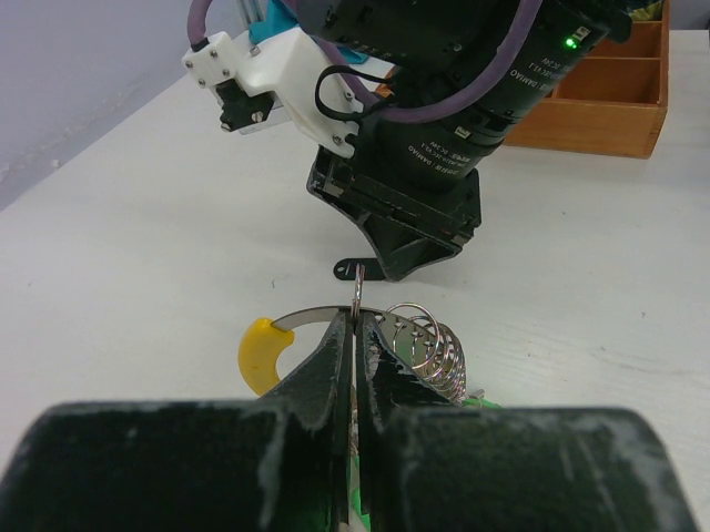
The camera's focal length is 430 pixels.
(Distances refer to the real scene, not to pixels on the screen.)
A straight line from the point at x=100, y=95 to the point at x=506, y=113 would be 61.8cm long.
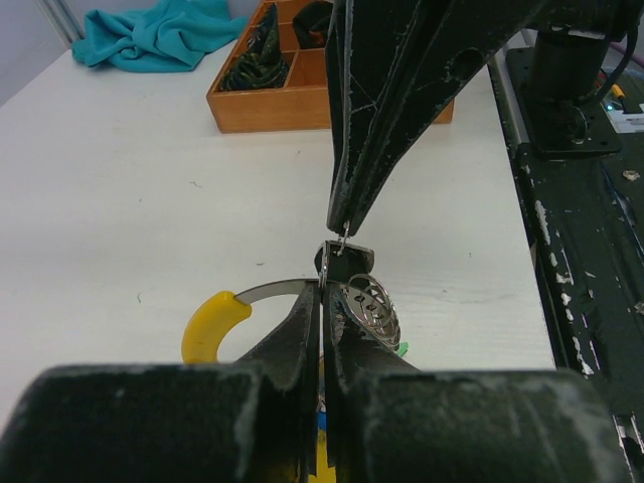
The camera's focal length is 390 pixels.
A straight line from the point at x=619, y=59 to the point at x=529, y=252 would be 29.9cm long.
